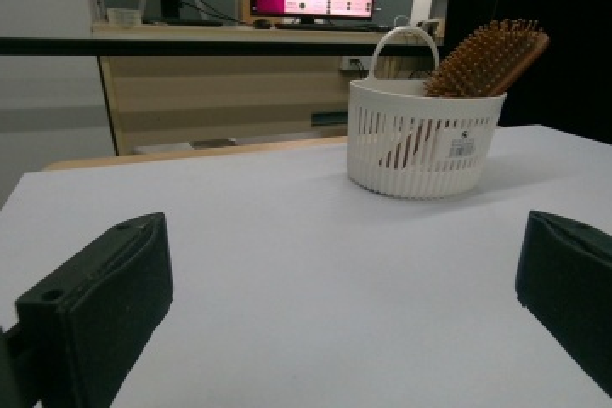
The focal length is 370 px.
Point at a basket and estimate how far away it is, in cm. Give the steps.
Position in the image: (419, 136)
Edge pixels: (350, 95), (491, 140)
Span in pixels = √((491 - 350)² + (140 - 95)²) = 148 px
True span ≈ 14.6 cm
Depth = focal length × true span / span in pixels = 370 × 14.6 / 148 = 36.5 cm
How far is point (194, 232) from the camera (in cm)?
30.1
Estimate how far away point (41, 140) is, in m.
1.22
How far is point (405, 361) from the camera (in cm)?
19.3
